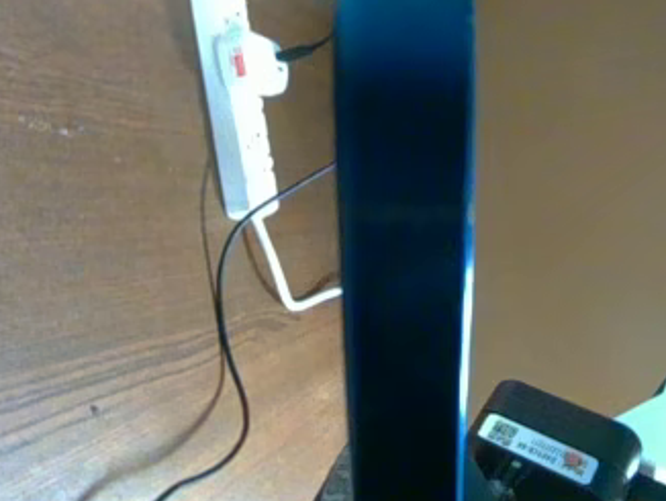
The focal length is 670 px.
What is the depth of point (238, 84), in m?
0.546
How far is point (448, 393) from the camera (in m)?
0.059
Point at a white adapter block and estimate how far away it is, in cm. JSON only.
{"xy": [231, 50], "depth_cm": 53.9}
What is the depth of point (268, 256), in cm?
60.0
